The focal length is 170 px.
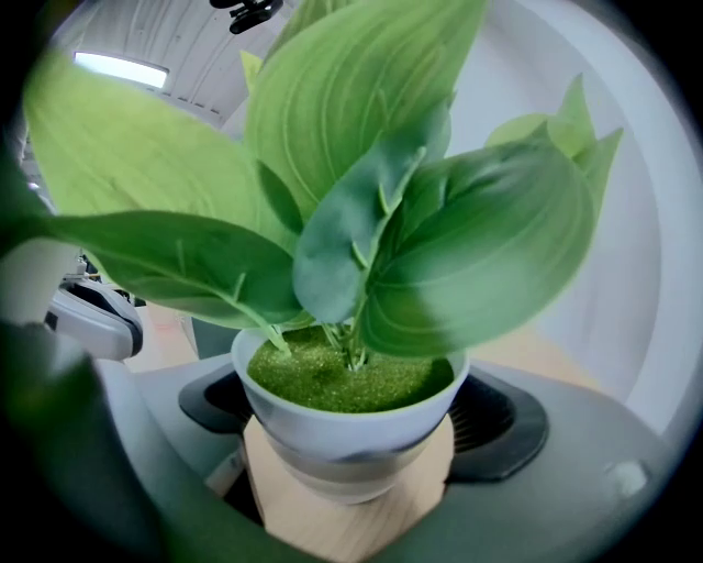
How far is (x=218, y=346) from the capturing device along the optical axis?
0.19 m

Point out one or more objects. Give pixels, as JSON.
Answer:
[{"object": "pale wooden table", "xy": [328, 534]}, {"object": "grainy green filling", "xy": [328, 378]}, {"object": "broad waxy green leaves", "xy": [439, 253]}, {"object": "smooth white round pot", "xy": [328, 445]}]
